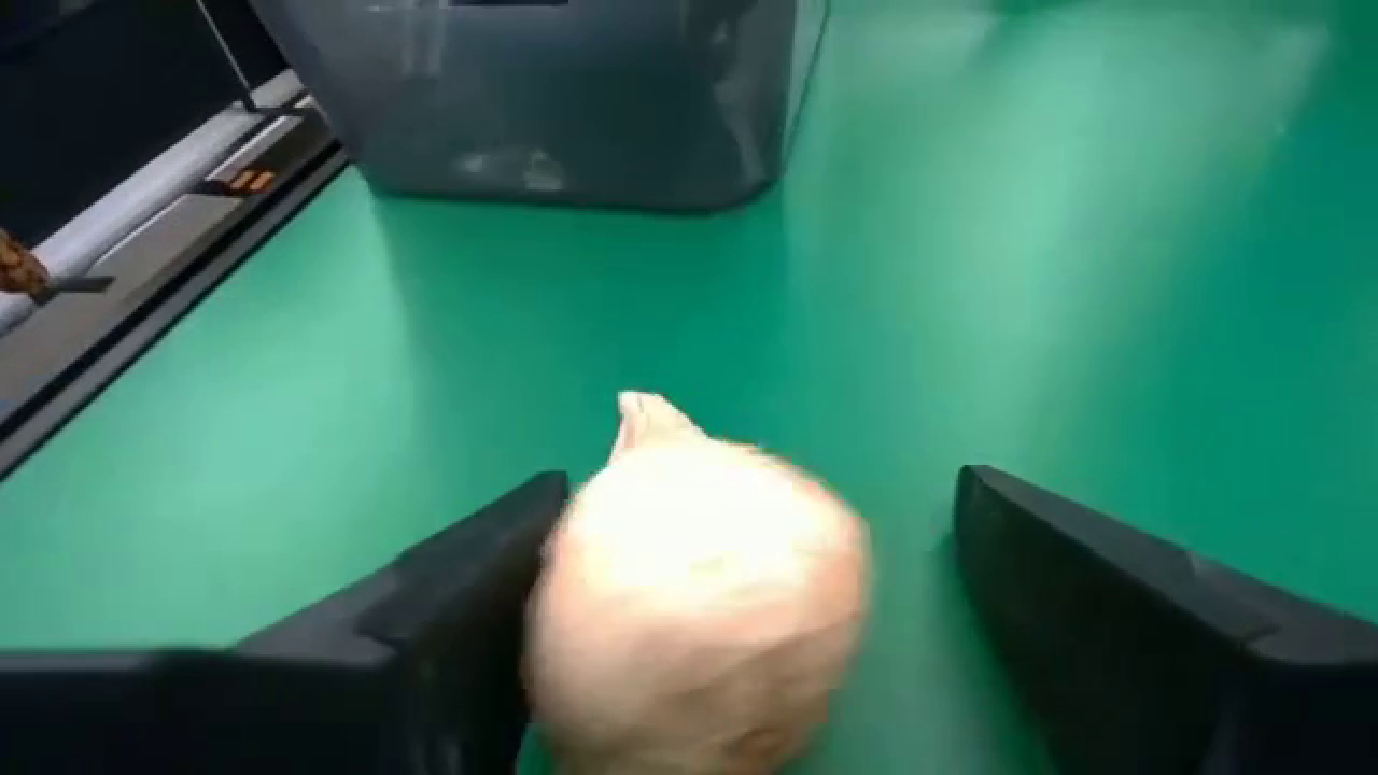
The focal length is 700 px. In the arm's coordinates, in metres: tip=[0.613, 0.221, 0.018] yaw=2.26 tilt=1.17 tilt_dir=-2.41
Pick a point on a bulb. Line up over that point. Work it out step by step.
Bulb: pixel (690, 582)
Spot straight below the gripper: (752, 551)
Error right in the picture ≈ -0.008 m
Error up in the picture ≈ -0.026 m
Picture right, in the arm's axes = (cos(yaw), sin(yaw)) = (cos(2.26), sin(2.26)) = (-0.636, 0.772)
Picture up, in the arm's axes = (-sin(yaw), cos(yaw)) = (-0.772, -0.636)
Move = error right * picture right + error up * picture up = -0.008 * (-0.636, 0.772) + (-0.026) * (-0.772, -0.636) = (0.025, 0.010) m
Target = tip + move = (0.613, 0.221) + (0.025, 0.010) = (0.638, 0.231) m
Length of the move = sqrt(0.025^2 + 0.010^2) = 0.027 m
Lined up to begin with (within 0.02 m)? 0.027 >= 0.02, so no
